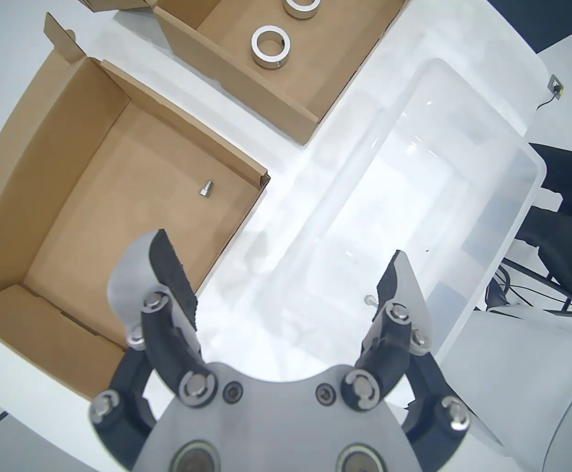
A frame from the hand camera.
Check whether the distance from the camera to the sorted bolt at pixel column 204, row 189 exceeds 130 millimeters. Yes
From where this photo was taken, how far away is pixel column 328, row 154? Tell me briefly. About 303 millimeters from the camera.
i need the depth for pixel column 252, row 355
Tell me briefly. The depth is 304 millimeters.
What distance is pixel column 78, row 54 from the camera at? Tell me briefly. Roughly 212 millimeters.
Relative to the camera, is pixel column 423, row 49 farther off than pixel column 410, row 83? Yes
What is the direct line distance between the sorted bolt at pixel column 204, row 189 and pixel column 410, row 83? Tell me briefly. Just about 269 millimeters.
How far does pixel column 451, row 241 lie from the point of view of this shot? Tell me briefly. The camera is 334 millimeters from pixel column 451, row 241.
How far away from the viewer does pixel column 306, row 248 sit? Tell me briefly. Pixel column 306, row 248 sits about 305 millimeters away.
